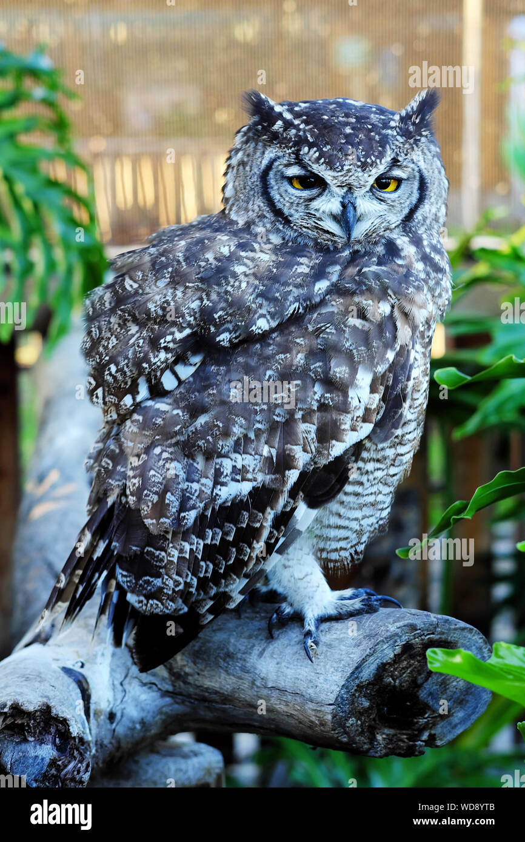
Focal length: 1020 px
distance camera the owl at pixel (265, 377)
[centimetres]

Around 61.3 cm

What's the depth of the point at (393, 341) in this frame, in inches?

Around 24.6 in

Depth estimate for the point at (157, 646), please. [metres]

Around 0.633 m

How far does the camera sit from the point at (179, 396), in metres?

Around 0.624 m

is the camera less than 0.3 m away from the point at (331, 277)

No

